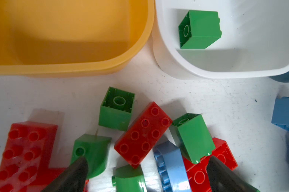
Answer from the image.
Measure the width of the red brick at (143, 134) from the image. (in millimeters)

33 millimeters.

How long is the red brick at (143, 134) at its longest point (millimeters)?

63 millimeters.

